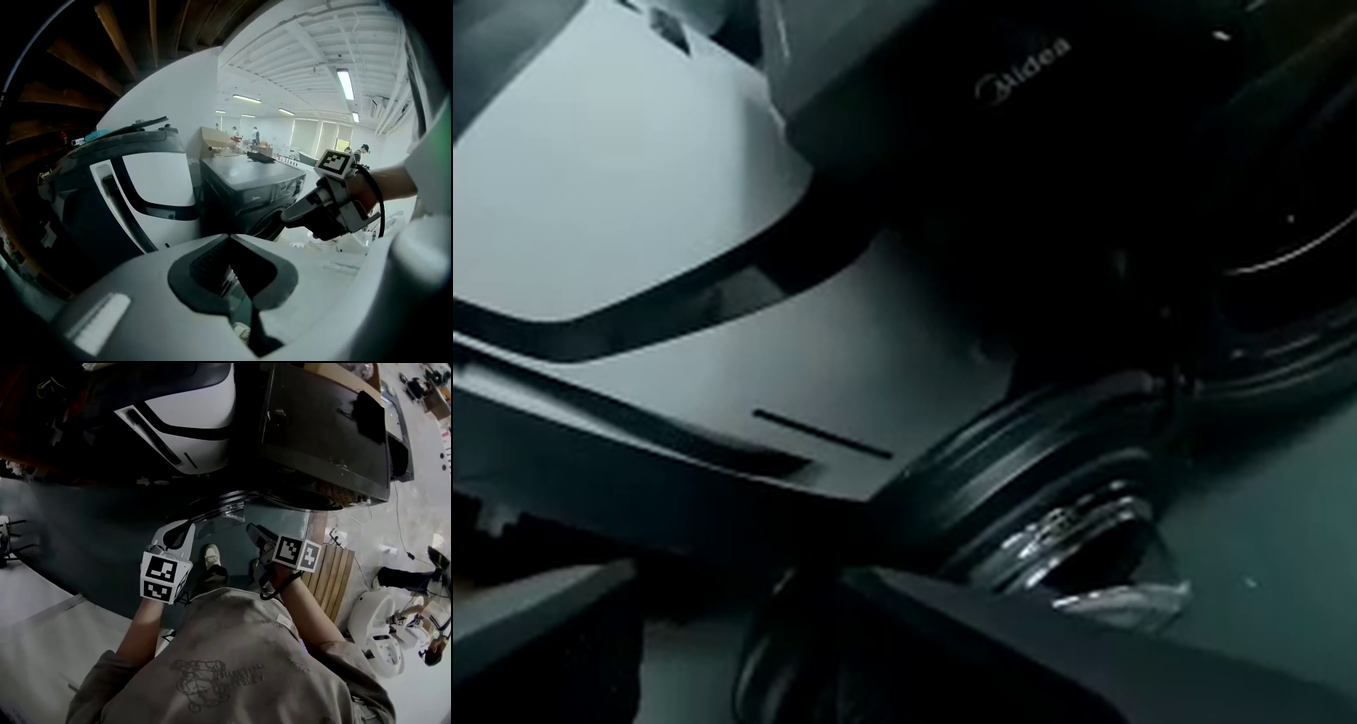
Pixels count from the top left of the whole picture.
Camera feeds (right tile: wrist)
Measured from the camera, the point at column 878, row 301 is 23.7 inches away.
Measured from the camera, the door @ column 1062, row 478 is 15.0 inches away.
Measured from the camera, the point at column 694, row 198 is 17.2 inches away.
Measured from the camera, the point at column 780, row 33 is 11.0 inches away.
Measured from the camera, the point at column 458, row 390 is 16.7 inches away.
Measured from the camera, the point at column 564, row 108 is 13.4 inches away.
